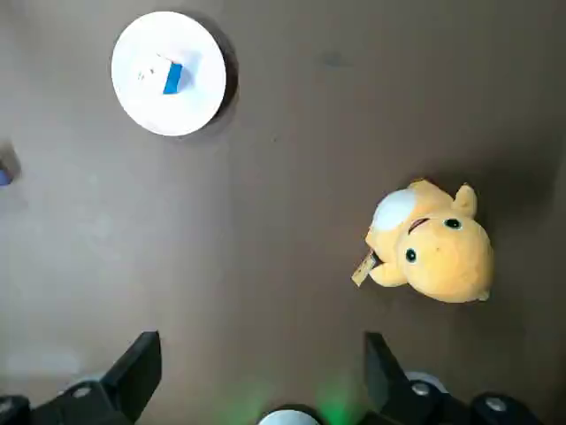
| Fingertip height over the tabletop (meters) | 0.447 |
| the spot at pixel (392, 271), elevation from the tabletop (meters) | 0.112 |
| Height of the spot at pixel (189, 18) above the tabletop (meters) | 0.016 |
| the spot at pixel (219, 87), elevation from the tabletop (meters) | 0.016 |
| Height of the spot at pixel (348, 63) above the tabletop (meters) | 0.000 |
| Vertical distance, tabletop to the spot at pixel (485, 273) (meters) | 0.221 |
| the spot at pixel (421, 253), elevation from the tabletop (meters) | 0.205 |
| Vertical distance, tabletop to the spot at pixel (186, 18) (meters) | 0.015 |
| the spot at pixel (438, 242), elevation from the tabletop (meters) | 0.213 |
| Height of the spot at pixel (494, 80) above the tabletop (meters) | 0.000 |
